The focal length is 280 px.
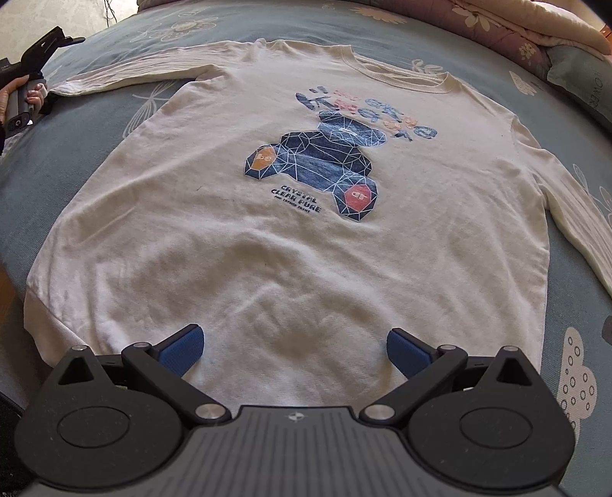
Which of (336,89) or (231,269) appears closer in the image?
(231,269)

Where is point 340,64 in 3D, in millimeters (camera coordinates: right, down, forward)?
(50, -255, 335)

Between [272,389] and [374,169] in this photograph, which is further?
[374,169]

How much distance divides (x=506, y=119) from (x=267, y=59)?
1.097 ft

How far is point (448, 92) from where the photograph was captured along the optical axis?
0.317m

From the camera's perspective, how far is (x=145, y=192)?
0.203m

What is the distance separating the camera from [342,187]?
210 mm

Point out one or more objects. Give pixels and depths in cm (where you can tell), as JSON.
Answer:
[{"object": "folded quilt", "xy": [529, 25]}, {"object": "grey pillow", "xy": [586, 87]}, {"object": "blue bedspread", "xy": [86, 125], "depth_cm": 27.1}, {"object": "white long-sleeved shirt", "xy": [290, 244], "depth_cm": 18.2}]

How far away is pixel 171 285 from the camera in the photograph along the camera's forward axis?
0.552 feet

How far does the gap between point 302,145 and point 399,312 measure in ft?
0.508

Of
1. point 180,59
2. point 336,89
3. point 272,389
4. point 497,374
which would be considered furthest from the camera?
point 180,59

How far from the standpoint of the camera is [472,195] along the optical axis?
0.214 metres

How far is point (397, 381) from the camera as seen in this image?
143mm

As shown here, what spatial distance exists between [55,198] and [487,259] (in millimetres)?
403

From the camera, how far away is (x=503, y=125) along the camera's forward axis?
0.280m

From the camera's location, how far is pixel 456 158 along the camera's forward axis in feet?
0.777

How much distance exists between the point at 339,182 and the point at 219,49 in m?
0.337

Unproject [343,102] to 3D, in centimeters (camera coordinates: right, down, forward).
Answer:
(4.1, -15.6, 27.5)
